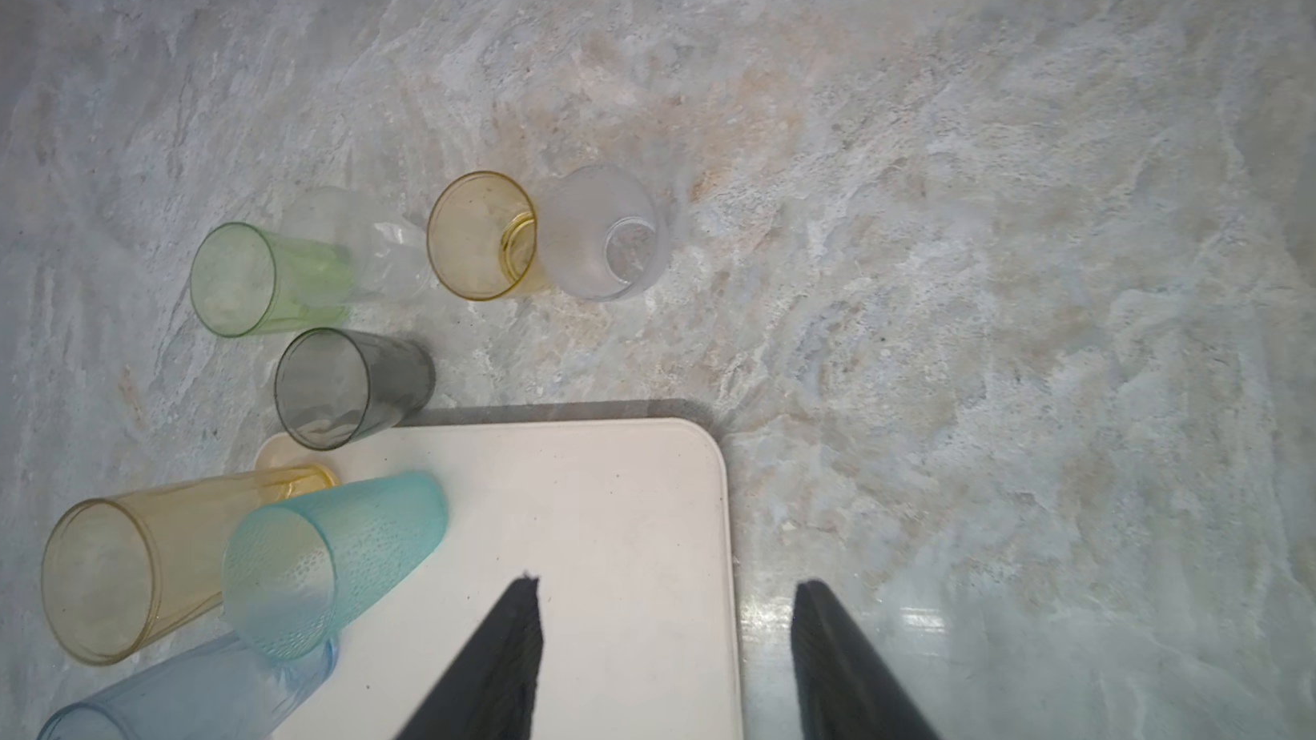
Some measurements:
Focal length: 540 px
Question: If the robot kept only the left half of the image, would the pale blue tumbler seen at (319,551) still be visible?
Answer: yes

Question: With the gripper at the image centre, which of its sides is less likely to bump the tall amber tumbler seen at (133,551), right or left?
Answer: right

